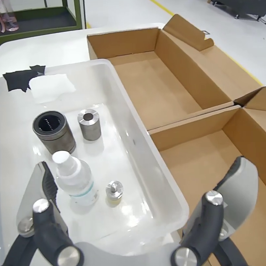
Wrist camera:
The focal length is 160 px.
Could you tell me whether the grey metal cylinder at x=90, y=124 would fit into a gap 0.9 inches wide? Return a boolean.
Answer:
false
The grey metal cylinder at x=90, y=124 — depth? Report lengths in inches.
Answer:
10.7 inches
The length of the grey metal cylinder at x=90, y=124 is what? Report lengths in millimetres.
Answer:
61 millimetres
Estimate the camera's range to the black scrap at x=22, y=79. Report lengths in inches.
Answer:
10.0 inches
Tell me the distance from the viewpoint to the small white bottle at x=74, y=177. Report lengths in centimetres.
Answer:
16.5 centimetres
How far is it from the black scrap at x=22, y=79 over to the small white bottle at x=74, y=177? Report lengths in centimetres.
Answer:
21.3 centimetres
